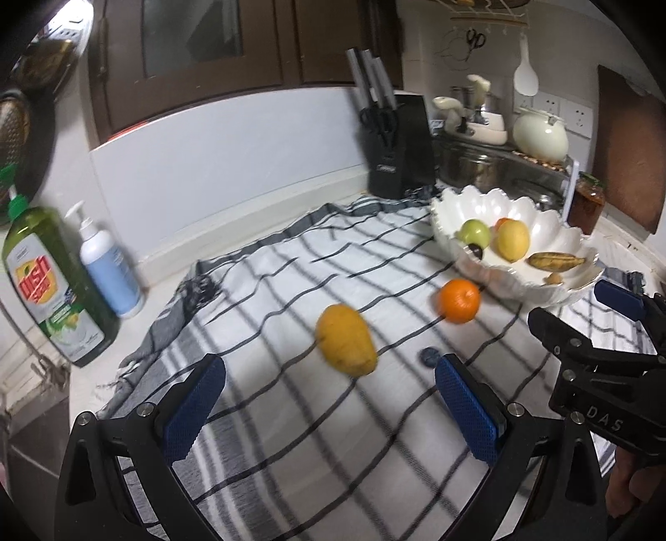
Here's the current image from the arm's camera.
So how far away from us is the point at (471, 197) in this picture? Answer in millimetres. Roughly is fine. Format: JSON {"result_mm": 387}
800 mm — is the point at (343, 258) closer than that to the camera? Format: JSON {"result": true}
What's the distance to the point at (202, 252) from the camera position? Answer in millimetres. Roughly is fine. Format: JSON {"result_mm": 392}
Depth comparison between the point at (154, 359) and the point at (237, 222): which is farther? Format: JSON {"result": "point at (237, 222)"}
